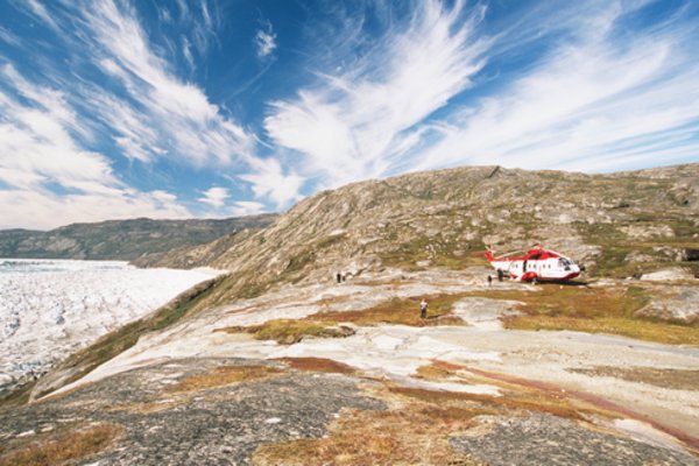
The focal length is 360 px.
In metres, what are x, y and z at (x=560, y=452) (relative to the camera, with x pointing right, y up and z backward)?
(8.36, -8.68, -14.05)

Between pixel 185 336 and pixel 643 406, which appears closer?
pixel 643 406

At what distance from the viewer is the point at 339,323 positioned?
57.3m

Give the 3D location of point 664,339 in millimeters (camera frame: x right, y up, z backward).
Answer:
(36006, -12180, -40594)

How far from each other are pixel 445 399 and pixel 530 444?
801 cm

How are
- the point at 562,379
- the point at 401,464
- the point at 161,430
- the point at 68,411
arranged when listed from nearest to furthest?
the point at 401,464, the point at 161,430, the point at 68,411, the point at 562,379

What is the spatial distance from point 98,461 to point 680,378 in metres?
38.1

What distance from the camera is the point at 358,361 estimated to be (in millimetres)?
35969

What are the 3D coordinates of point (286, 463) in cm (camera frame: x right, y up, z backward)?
(-219, -793, -1224)

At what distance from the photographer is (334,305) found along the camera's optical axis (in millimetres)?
75250

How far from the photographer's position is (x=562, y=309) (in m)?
59.6

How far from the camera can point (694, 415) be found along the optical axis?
21.3m

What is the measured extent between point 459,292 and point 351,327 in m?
33.9

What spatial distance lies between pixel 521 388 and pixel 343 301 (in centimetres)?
5372

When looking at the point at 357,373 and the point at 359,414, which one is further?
the point at 357,373

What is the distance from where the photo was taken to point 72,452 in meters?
12.6

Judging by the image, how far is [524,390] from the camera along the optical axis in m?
26.2

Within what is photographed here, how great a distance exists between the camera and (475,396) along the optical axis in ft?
77.4

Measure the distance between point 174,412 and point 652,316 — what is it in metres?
65.8

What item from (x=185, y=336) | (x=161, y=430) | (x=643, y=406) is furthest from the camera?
(x=185, y=336)

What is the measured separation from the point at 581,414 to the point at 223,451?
19924mm

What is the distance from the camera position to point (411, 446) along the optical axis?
14172 mm

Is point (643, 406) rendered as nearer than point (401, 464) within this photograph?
No
